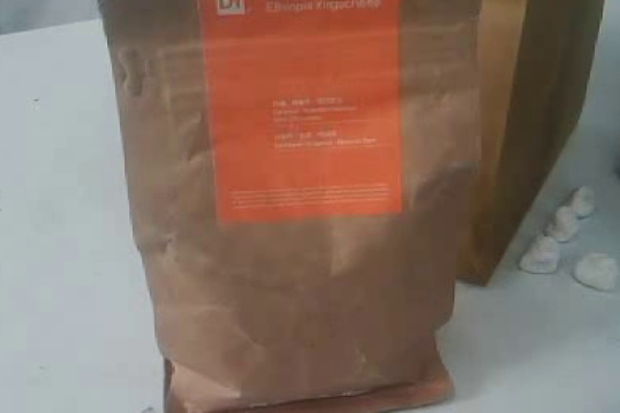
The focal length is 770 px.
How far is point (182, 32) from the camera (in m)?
0.253
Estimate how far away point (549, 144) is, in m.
0.442
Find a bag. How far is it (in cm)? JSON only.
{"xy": [298, 107], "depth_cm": 26.6}
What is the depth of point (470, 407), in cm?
33.6
